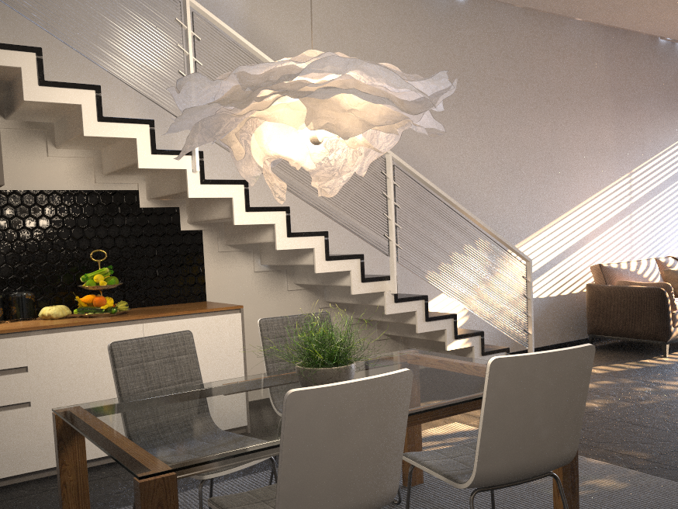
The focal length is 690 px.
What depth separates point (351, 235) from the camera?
5.91m

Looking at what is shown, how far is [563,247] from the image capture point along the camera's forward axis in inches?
297

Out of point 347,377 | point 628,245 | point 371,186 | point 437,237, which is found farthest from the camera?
point 628,245

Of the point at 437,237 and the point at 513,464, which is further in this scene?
the point at 437,237

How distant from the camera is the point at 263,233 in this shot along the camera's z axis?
185 inches

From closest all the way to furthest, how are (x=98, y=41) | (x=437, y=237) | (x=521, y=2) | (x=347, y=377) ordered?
(x=347, y=377) → (x=98, y=41) → (x=437, y=237) → (x=521, y=2)

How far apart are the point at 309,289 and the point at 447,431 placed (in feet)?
5.73

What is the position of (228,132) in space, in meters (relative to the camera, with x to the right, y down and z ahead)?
(-0.45, -0.49, 2.79)

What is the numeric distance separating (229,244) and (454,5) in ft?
10.7

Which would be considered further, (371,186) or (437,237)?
(437,237)

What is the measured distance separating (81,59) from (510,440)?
3839 millimetres

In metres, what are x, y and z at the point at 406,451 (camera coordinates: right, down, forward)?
(0.35, 1.01, 3.49)

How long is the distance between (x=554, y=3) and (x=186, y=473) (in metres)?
6.17

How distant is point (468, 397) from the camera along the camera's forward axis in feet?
8.02

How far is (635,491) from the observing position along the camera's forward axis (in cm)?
332

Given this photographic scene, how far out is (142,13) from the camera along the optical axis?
3.91 metres

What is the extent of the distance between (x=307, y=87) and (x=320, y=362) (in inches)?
39.4

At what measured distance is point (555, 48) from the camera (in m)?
7.45

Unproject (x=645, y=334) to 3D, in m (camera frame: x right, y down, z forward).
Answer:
(3.05, 0.80, 6.87)

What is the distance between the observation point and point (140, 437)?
210cm

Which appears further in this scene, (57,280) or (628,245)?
(628,245)

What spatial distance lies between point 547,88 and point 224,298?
428cm

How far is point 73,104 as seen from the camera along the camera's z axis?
12.3 ft
